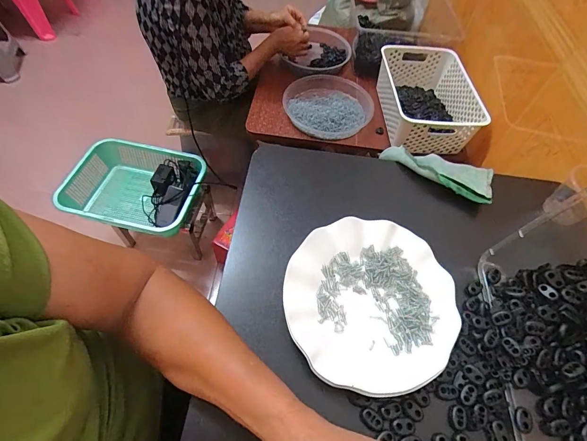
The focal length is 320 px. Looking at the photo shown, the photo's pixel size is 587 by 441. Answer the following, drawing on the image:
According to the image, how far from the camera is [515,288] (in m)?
0.38

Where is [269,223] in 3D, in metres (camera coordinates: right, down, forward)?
(-0.032, 0.004, 0.431)

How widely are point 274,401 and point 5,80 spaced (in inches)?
103.70

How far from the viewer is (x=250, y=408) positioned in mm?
252

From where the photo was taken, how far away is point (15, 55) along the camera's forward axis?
1.94 m

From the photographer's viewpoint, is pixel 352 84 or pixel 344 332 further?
pixel 352 84

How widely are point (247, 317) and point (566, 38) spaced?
0.69 m

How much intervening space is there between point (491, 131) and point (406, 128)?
20.3 centimetres

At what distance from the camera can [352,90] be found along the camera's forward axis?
945mm

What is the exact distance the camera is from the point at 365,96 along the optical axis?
932mm

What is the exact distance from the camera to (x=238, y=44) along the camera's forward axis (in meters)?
1.02

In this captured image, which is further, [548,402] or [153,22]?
[153,22]

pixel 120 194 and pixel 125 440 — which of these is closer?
pixel 125 440

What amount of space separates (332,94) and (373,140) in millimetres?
198

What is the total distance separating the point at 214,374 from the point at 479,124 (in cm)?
74.9

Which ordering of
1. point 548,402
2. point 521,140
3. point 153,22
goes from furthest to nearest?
point 153,22 → point 521,140 → point 548,402

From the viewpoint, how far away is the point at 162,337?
28.5cm

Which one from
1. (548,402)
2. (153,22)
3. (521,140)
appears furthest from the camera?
(153,22)

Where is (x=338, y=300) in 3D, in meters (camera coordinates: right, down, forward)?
(0.050, 0.090, 0.366)

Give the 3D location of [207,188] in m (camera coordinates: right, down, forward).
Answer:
(-0.323, -0.119, 1.215)

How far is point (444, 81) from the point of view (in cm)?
92.7

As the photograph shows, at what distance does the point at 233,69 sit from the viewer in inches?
35.38

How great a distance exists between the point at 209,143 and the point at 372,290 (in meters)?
1.02
